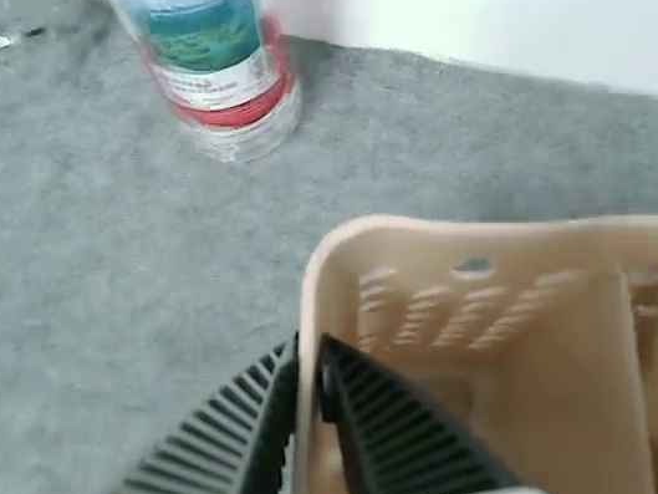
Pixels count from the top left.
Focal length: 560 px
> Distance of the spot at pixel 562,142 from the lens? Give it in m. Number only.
0.278
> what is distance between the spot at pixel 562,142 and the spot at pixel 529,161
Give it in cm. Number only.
2.0
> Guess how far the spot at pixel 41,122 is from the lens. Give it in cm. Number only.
30.4
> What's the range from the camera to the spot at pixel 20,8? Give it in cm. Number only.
32.6
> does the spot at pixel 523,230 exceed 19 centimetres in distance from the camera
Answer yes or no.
no
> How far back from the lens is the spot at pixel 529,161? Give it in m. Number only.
0.276
